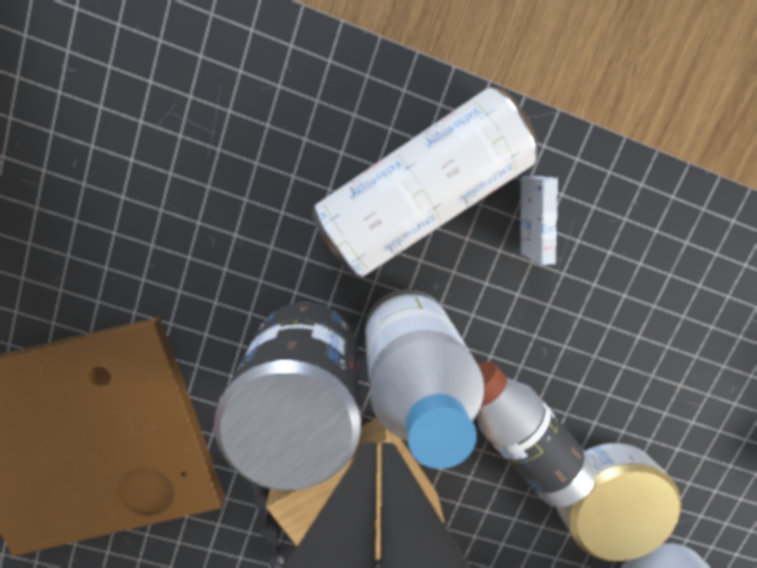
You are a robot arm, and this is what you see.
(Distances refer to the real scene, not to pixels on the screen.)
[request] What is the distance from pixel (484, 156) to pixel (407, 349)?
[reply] 11.7 cm
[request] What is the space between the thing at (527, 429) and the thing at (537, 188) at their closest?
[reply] 7.6 cm
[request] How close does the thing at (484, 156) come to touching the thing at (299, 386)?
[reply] 3.4 cm
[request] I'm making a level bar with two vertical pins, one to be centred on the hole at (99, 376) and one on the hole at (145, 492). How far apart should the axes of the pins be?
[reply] 9.5 cm
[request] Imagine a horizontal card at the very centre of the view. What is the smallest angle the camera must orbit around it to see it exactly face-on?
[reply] 15°
